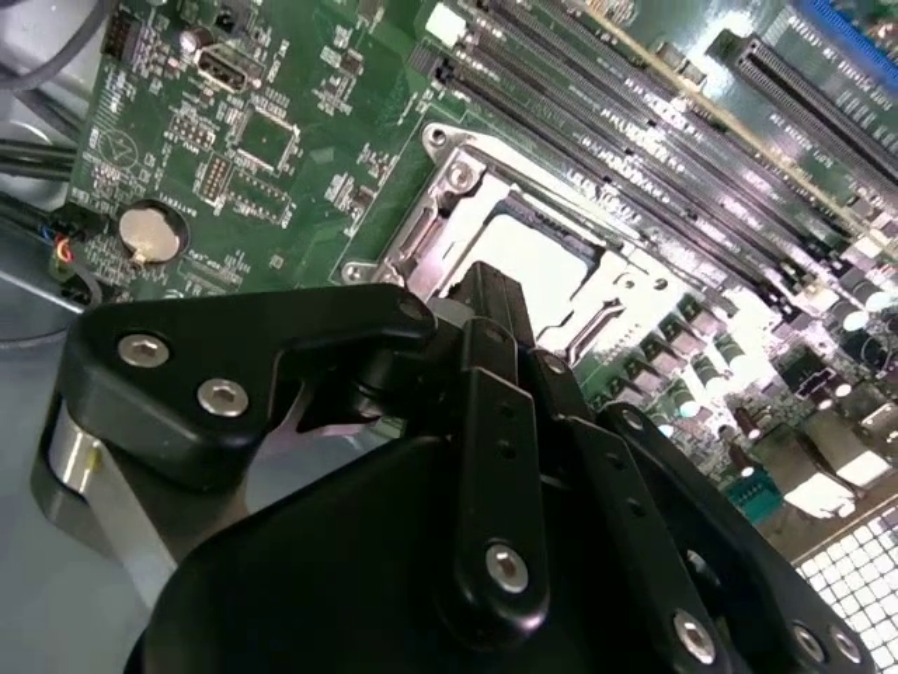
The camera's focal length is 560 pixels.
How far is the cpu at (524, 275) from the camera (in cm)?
20.1
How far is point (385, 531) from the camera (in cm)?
7.2
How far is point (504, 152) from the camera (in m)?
0.175
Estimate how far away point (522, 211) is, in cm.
18.2
